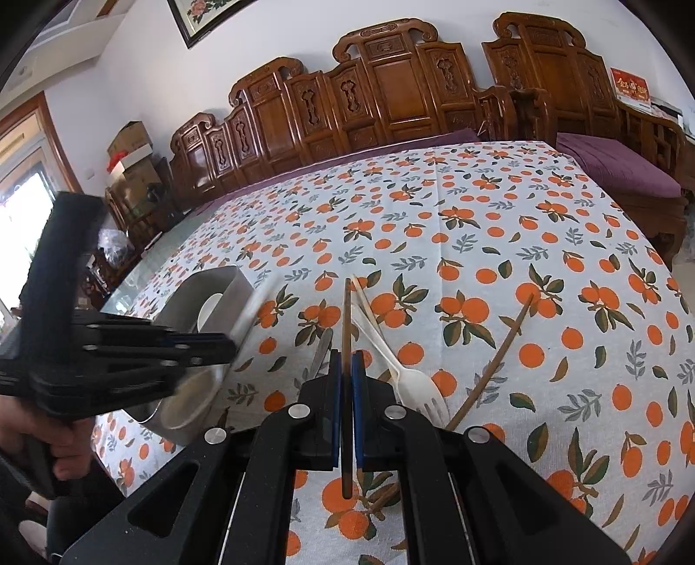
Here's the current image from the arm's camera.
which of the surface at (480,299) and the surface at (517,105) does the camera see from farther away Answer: The surface at (517,105) is further away.
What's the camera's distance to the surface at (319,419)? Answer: Looks like 79 millimeters.
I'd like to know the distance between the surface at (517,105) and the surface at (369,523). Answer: Just about 1056 millimeters.
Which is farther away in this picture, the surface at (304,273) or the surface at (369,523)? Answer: The surface at (304,273) is farther.
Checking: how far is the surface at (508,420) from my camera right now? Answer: It's 137 millimeters away.
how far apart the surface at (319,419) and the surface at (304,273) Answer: roughly 268 millimeters
